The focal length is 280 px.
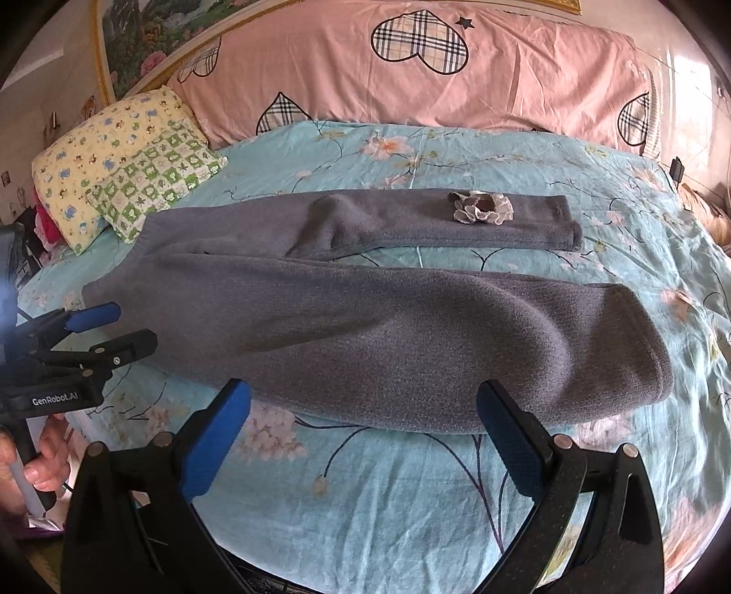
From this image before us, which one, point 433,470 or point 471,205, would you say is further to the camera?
point 471,205

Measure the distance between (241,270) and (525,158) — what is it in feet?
1.481

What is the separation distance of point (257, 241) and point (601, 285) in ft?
1.123

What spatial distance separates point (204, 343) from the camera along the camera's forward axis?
0.679ft

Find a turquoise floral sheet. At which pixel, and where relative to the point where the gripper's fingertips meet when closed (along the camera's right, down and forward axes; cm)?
[389, 480], offset (1.1, 4.9, -1.3)

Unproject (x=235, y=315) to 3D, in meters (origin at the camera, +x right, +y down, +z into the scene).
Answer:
(-0.110, 0.011, 0.223)

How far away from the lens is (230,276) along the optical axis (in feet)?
0.836

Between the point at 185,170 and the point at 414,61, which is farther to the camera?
the point at 185,170

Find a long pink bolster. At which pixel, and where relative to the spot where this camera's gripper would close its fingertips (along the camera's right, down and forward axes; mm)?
(411, 69), offset (97, -520, 302)

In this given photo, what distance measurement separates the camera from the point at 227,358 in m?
0.190

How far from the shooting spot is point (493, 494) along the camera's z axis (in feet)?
0.321

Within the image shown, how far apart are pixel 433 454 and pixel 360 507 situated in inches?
1.75

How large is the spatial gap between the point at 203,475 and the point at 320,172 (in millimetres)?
478

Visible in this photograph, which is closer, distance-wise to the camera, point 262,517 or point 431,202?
point 262,517

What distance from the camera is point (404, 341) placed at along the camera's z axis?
0.167 meters

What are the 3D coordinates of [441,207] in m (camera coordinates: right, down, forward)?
(0.083, -0.102, 0.284)

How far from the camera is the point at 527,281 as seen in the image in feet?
0.554

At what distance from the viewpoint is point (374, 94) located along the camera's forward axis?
1.590 feet

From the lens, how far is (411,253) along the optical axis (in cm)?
24.8
